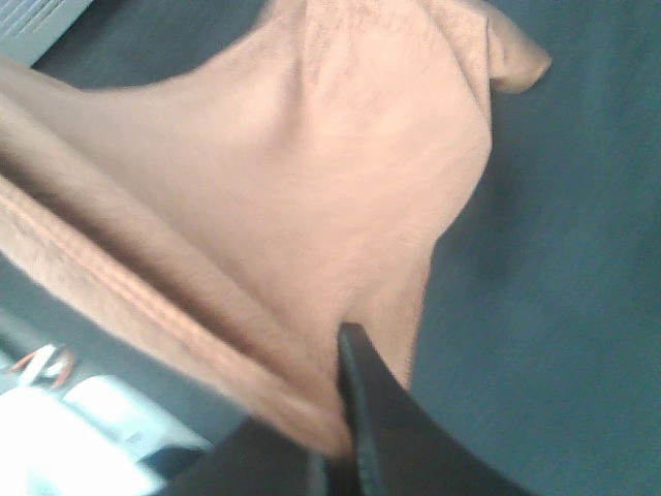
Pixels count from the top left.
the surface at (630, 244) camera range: 0.422 meters.
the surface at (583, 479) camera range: 0.393 meters.
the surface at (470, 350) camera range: 0.422 meters.
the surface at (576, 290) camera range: 0.420 meters.
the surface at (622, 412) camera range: 0.399 meters.
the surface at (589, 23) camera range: 0.462 meters.
